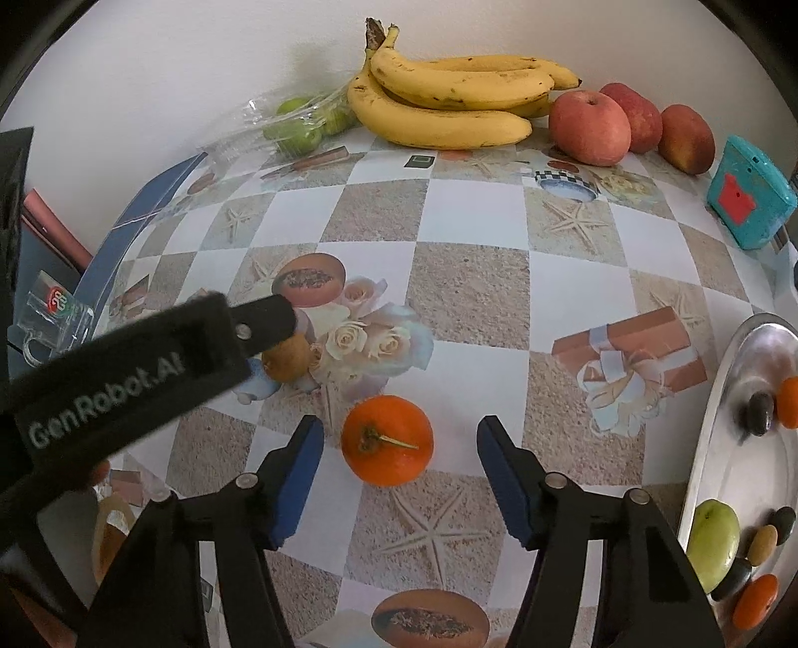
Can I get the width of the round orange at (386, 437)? ~0.03 m
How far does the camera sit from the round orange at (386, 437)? ~0.10 m
